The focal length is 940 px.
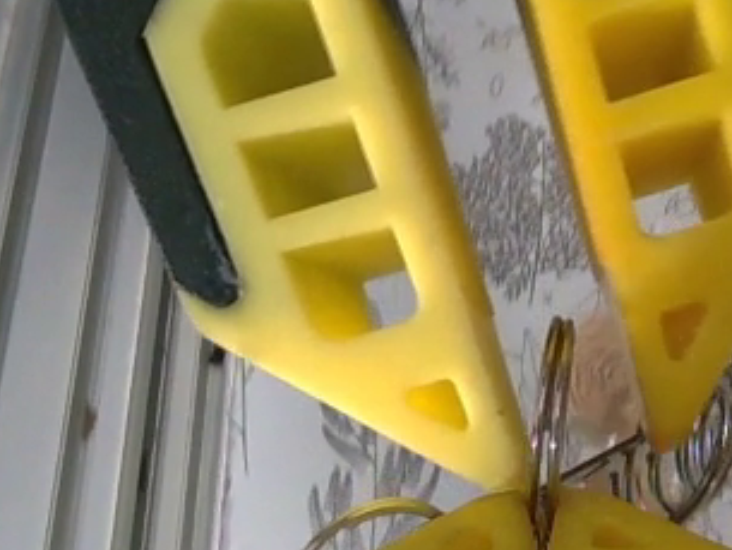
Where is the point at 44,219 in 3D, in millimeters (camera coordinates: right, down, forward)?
(-99, -18, 313)

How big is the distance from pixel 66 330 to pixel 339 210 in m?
0.227

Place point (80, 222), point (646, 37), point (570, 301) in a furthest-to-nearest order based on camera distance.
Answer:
point (80, 222), point (570, 301), point (646, 37)

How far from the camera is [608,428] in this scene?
0.260 metres

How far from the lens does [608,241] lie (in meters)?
0.087

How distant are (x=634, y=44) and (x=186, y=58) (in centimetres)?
4.2

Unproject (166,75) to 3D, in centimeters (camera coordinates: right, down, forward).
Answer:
(-1.8, -1.9, 9.0)

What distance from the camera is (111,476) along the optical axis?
0.937 ft

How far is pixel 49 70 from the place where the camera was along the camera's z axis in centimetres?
33.0

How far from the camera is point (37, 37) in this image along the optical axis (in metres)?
0.334

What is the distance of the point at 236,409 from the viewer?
0.928 ft

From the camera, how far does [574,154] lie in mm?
86

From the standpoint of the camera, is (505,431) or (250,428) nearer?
(505,431)

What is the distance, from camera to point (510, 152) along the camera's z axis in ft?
0.957

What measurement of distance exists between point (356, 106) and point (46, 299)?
0.237m

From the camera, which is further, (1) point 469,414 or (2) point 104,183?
(2) point 104,183

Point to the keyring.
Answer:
(550,373)

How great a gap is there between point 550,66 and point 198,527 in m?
0.219
